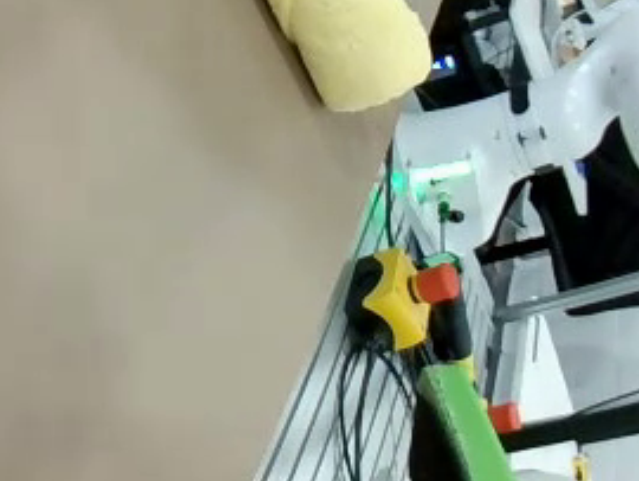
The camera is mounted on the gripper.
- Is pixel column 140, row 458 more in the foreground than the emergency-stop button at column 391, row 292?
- yes
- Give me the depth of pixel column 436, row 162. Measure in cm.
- It's 107.6 cm away.
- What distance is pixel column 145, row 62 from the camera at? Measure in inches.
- Around 15.2 in.
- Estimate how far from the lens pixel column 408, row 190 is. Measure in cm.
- 107.0 cm or so.
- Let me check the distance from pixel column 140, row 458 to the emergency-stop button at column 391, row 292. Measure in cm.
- Looks like 54.8 cm.
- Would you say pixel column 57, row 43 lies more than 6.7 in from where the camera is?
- yes
